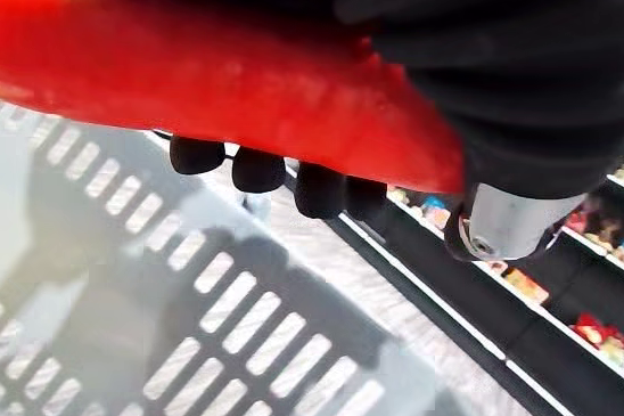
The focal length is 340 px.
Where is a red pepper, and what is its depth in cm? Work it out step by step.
Pixel: (121, 54)
Opposite edges: (181, 135), (208, 3)
Span in pixels = √((208 − 181)² + (135 − 3)²) = 135 px
Physical span ≈ 3.2 cm
Distance from the camera = focal length × physical span / span in pixels = 340 × 3.2 / 135 = 8.1 cm
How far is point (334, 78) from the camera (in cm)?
7.9
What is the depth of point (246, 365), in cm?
16.6
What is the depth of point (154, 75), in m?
0.081
